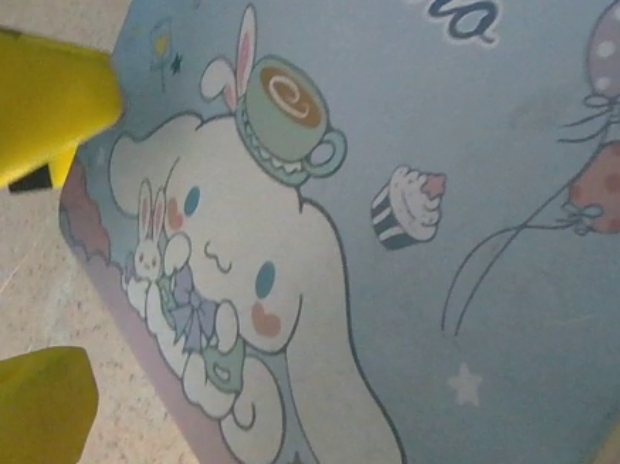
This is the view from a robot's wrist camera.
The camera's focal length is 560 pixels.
Fingertips to the grey rectangular cartoon-lidded tin @ x=412, y=203: how far? Report lengths in mm. Roughly is fine. Return JSON.
Answer: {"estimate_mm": 29}
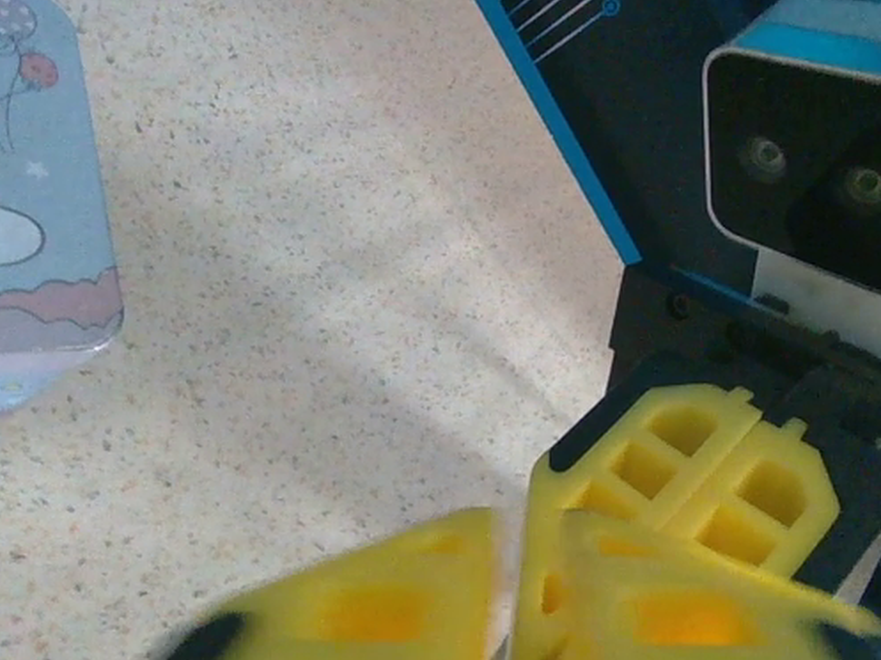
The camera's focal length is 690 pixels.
Fingertips to the picture-lidded tin @ x=36, y=298: how far? Report lengths in mm. Roughly is fine. Return JSON.
Answer: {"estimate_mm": 177}
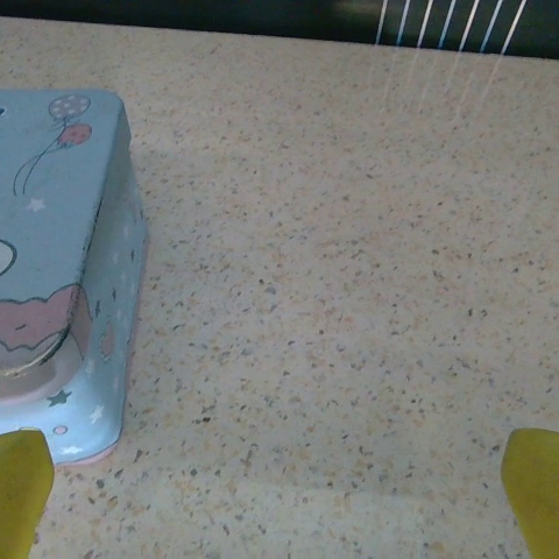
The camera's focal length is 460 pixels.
Fingertips to the grey rectangular cartoon-lidded tin @ x=22, y=233: how far? Report lengths in mm. Roughly is fine. Return JSON.
Answer: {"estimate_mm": 97}
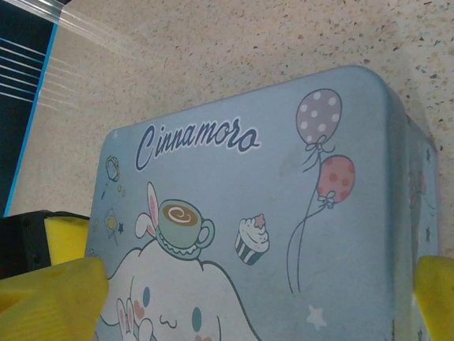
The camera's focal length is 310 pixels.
Fingertips to the grey rectangular cartoon-lidded tin @ x=265, y=215: how far? Report lengths in mm. Roughly is fine. Return JSON.
Answer: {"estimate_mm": 17}
